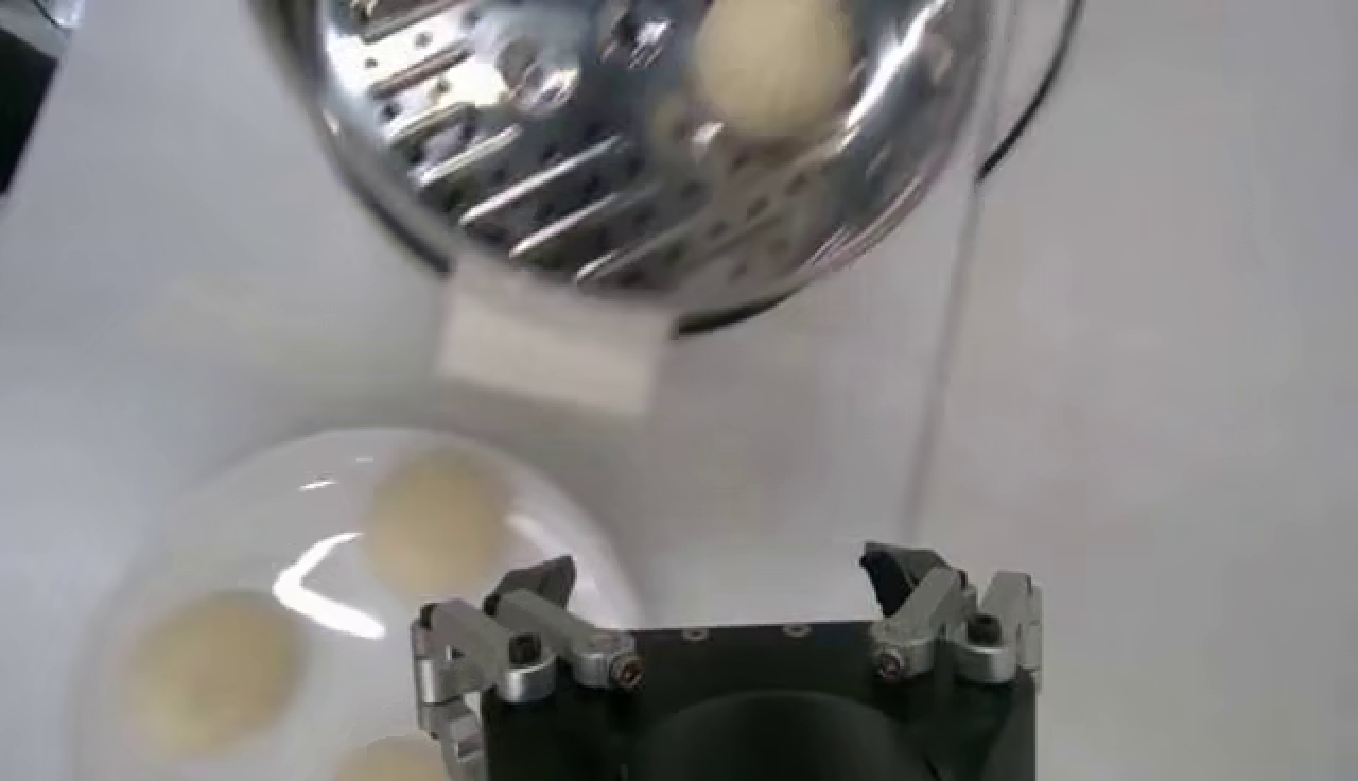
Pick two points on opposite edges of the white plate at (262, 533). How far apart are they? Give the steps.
True size ~ 17.1 cm
Edges: (244, 466), (381, 737)
Size in pixels = sqrt((381 - 244)**2 + (737 - 466)**2) = 304 px
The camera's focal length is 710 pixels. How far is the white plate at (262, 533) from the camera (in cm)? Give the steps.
Depth = focal length * true size / size in pixels = 710 * 17.1 / 304 = 39.9 cm
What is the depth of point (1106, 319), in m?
0.506
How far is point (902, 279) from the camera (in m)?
0.481
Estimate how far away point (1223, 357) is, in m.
0.518
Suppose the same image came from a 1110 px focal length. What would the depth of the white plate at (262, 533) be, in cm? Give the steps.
Depth = focal length * true size / size in pixels = 1110 * 17.1 / 304 = 62.4 cm
